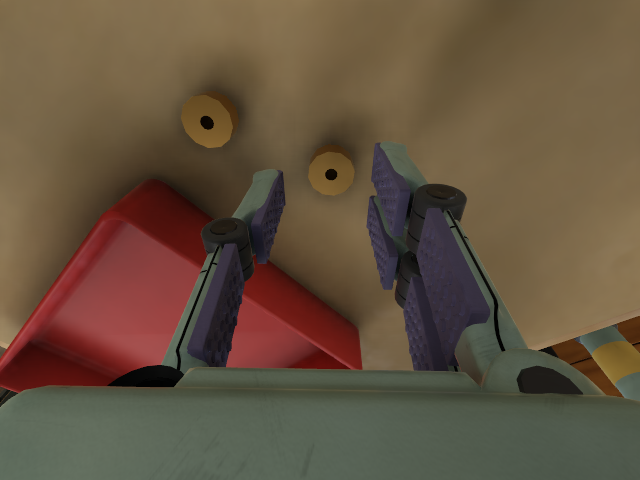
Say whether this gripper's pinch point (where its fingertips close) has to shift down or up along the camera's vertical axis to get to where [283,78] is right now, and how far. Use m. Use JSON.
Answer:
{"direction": "up", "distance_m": 0.066}

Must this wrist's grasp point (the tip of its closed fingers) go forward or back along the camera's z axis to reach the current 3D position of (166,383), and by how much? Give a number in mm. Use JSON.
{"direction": "back", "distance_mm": 77}

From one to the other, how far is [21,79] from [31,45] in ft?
0.066

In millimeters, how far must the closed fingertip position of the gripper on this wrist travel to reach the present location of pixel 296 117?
60

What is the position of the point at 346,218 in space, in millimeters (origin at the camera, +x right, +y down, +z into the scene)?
(17, -14, 194)

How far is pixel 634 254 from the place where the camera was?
0.205 metres

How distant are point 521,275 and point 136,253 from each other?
281 mm

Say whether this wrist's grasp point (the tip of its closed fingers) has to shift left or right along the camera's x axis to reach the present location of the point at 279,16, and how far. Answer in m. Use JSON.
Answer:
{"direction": "left", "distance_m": 0.021}

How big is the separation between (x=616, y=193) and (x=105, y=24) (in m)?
0.291

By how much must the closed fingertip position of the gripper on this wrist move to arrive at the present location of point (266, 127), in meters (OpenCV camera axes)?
(-0.032, -0.047, 0.033)

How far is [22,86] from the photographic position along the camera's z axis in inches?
6.05

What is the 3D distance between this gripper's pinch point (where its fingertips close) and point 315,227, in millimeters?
70

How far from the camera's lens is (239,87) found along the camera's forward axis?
0.496 ft

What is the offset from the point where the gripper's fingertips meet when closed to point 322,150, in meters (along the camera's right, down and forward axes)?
(-0.002, -0.032, 0.027)

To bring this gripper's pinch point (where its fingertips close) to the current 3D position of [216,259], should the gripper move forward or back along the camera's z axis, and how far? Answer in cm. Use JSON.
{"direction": "back", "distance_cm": 4.4}

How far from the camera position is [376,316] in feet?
0.818

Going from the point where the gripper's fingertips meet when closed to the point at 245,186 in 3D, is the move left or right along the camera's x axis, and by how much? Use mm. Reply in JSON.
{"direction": "left", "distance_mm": 49}

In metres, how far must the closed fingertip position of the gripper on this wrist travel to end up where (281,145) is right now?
0.060

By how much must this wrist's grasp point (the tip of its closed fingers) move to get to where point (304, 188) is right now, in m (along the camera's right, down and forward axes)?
(-0.013, -0.017, 0.053)

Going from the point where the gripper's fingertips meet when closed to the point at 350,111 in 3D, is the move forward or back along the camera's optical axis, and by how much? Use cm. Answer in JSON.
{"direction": "forward", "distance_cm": 2.7}
